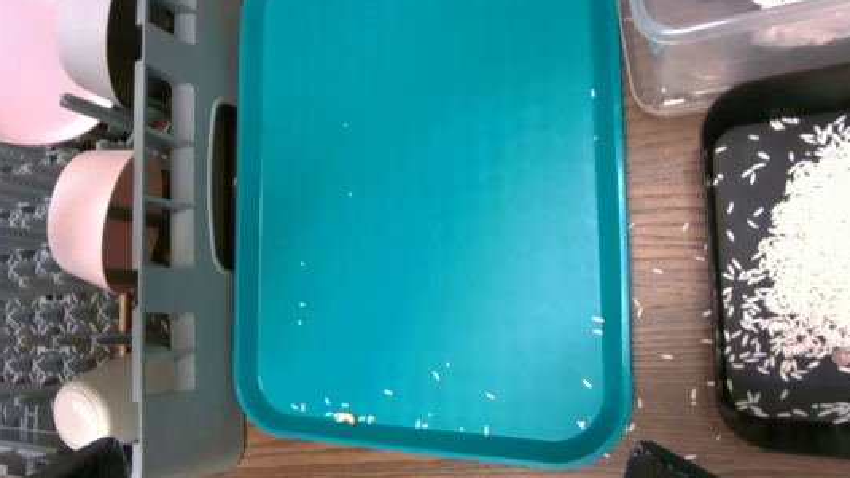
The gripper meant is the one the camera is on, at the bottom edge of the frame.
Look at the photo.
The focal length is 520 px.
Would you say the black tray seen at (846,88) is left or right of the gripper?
Right.
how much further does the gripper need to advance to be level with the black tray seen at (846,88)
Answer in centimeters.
20.7 cm.
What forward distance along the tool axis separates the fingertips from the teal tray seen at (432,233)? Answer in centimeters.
28.6 cm.
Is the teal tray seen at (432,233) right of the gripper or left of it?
Right.
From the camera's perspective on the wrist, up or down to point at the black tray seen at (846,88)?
Up.
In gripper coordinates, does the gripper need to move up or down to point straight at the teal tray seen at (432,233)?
Down.
